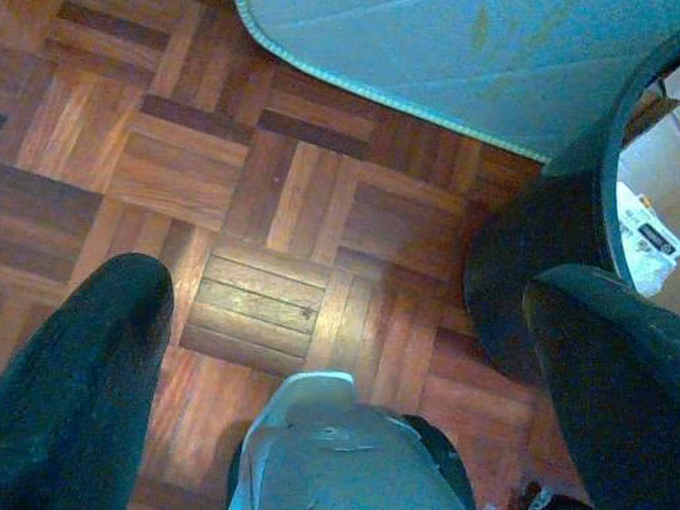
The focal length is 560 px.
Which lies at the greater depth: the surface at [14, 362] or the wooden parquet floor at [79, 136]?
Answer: The wooden parquet floor at [79, 136]
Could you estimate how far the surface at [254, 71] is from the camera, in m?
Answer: 0.595 m
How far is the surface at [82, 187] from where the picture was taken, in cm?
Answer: 54.2 cm
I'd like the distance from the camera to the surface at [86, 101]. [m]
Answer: 0.558 m
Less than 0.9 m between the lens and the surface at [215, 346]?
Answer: Yes
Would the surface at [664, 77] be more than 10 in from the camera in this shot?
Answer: Yes
